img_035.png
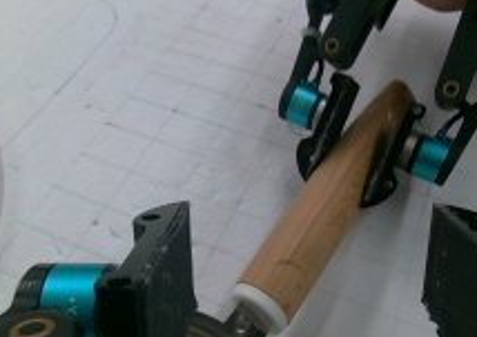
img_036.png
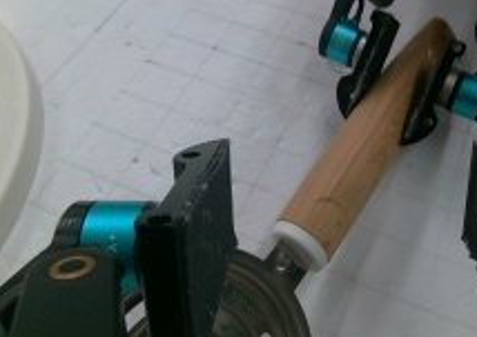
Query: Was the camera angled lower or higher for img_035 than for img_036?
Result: higher
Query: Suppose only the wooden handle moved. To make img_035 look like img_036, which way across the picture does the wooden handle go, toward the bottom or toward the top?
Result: toward the top
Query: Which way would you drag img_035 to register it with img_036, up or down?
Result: up
